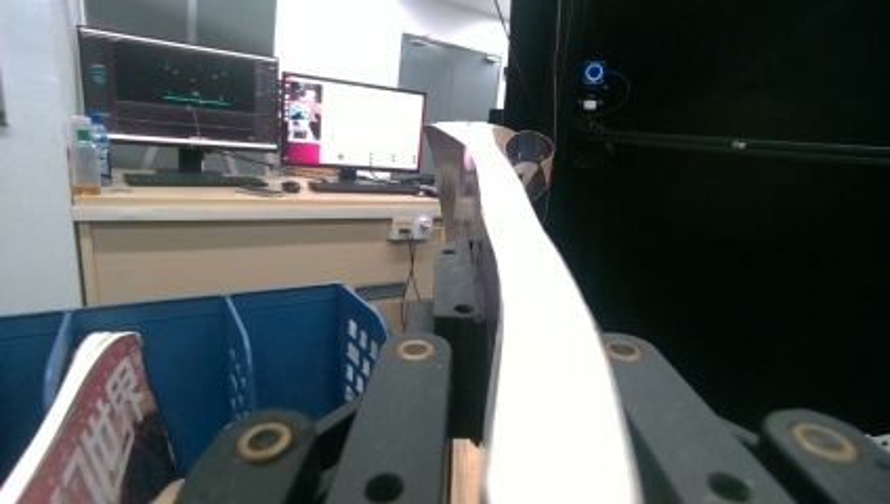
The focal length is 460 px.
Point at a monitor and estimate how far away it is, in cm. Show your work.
Pixel: (177, 95)
Edge pixels: (168, 145), (184, 46)
Size in pixels = √((184 − 168)² + (145 − 46)²) = 100 px
Actual size ≈ 35.1 cm
Depth = focal length × actual size ÷ size in pixels = 460 × 35.1 ÷ 100 = 161.5 cm
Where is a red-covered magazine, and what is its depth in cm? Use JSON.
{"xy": [97, 458], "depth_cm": 21.1}
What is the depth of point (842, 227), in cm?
101.1
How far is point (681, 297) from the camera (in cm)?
141.4
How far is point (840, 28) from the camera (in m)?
1.01
